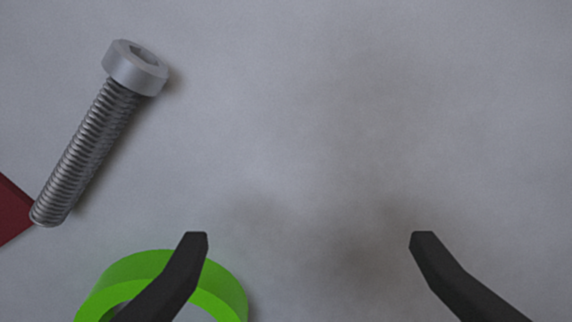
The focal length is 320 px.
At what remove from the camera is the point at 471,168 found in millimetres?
180

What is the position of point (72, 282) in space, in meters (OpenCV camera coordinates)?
(-0.133, 0.075, 0.198)

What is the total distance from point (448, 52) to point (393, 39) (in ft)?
0.092

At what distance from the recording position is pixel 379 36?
0.487 ft

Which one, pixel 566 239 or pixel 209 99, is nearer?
pixel 209 99

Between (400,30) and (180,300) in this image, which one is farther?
(400,30)

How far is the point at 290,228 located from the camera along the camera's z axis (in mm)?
191

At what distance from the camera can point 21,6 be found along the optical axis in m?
0.136

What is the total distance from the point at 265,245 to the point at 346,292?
0.221 ft

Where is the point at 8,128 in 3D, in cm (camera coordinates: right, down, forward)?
(-13.6, -1.6, 15.7)

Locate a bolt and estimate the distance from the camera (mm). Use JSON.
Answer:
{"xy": [99, 128], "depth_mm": 140}

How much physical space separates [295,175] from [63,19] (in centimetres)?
12.9

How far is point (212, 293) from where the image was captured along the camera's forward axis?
0.177m

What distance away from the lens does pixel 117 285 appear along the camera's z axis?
17.0 centimetres

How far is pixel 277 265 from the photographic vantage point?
202mm

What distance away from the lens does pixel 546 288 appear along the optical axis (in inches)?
8.81

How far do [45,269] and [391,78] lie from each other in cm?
22.8

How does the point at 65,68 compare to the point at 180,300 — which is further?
the point at 65,68
